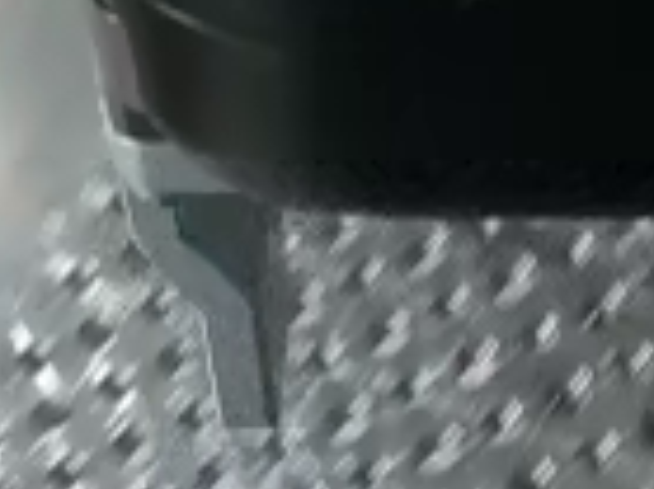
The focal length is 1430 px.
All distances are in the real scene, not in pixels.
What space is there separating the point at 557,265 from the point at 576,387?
28 mm

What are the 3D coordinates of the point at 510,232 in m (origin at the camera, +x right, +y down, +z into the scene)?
(0.039, -0.003, 0.303)

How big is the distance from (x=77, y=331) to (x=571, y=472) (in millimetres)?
112

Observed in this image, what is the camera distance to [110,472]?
0.970 feet

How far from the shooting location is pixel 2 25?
0.357 metres

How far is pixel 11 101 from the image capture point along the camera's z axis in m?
0.346

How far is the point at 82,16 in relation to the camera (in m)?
0.354

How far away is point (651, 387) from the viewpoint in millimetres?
280

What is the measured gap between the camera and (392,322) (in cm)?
29.7

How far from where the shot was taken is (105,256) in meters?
0.321

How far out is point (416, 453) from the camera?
283mm

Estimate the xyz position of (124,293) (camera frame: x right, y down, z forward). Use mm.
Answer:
(-44, 11, 315)

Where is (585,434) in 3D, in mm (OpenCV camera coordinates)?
(51, 38, 279)

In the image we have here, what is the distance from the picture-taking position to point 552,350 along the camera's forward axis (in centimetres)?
28.8
